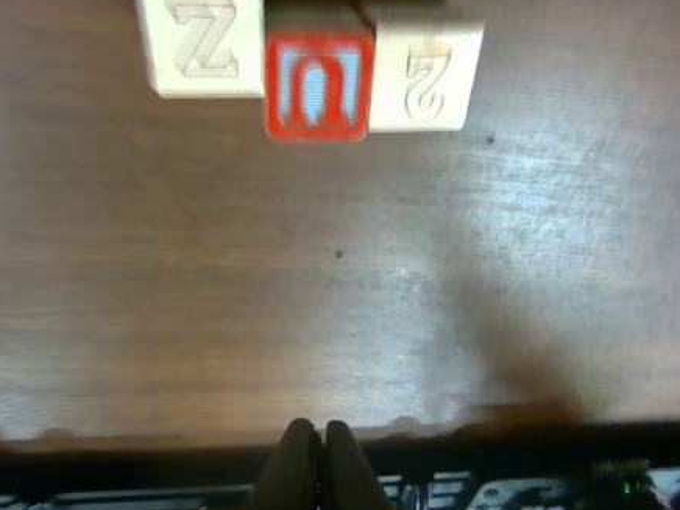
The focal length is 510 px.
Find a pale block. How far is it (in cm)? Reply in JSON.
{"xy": [201, 17], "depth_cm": 12.6}
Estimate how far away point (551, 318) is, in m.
0.26
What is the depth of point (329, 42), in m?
0.13
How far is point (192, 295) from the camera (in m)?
0.22
